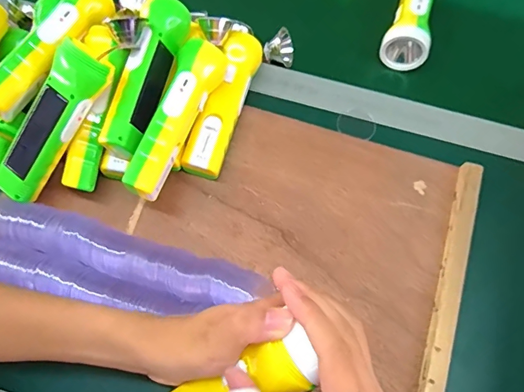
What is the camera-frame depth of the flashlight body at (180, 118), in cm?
42.1
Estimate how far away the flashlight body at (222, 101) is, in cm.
46.5
